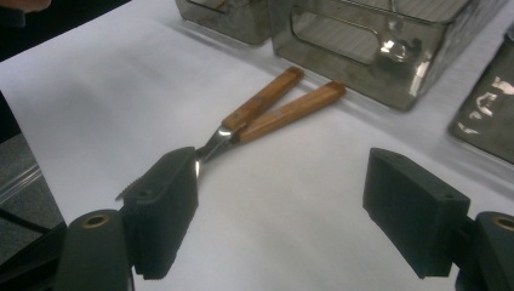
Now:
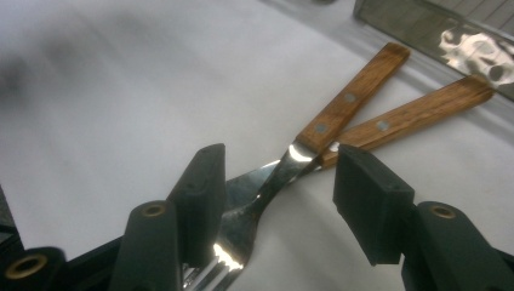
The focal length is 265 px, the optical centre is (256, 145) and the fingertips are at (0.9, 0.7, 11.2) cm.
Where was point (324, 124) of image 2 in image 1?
[238, 114]
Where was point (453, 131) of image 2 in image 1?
[327, 115]
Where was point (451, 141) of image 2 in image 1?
[325, 120]
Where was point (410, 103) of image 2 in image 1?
[295, 99]
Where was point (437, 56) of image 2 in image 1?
[320, 72]
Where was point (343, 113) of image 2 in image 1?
[251, 107]
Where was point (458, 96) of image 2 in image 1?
[323, 92]
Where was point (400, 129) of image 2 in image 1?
[287, 114]
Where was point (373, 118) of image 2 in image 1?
[274, 110]
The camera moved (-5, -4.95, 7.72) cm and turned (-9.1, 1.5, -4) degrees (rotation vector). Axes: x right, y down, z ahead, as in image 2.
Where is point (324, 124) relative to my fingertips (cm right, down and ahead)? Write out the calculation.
Same point in image 1: (238, 114)
Lens distortion: small
With the camera's turn undone = (238, 114) rotated by (9.1, -1.5, 4) degrees = (234, 69)
Disparity in x = 234 - 324 = -90 px
Pixels from centre = 234 - 256 = -22 px
Depth = (focal length * move right - pixels from centre * move ahead) / disparity = (265 * (-5) - (-22) * 7.72) / (-90) = (-1325 - (-169.84)) / (-90) = -1155.16 / (-90) = 12.8 cm
Right of the camera = (x - centre x) * depth / focal length = (324 - 256) * 12.8 / 265 = 3.3 cm
Down from the camera = (y - centre y) * depth / focal length = (124 - 145) * 12.8 / 265 = -1.0 cm
Offset = (right, down, depth) - fingertips = (3.3, -1.0, 12.8) - (0.9, 0.7, 11.2) = (2.4, -1.7, 1.6) cm
If I closed now, would that point be between the fingertips? no
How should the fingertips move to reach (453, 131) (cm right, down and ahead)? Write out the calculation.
Same point in image 1: (327, 115)
Lens distortion: small
With the camera's turn undone = (327, 115) rotated by (9.1, -1.5, 4) degrees = (325, 77)
Disparity in x = 325 - 453 = -128 px
Pixels from centre = 325 - 256 = 69 px
Depth = (focal length * move right - pixels from centre * move ahead) / disparity = (265 * (-5) - 69 * 7.72) / (-128) = (-1325 - 532.68) / (-128) = -1857.68 / (-128) = 14.5 cm
Right of the camera = (x - centre x) * depth / focal length = (453 - 256) * 14.5 / 265 = 10.8 cm
Down from the camera = (y - centre y) * depth / focal length = (131 - 145) * 14.5 / 265 = -0.8 cm
Offset = (right, down, depth) - fingertips = (10.8, -0.8, 14.5) - (0.9, 0.7, 11.2) = (9.9, -1.5, 3.3) cm
If I closed now, would that point be between the fingertips? no
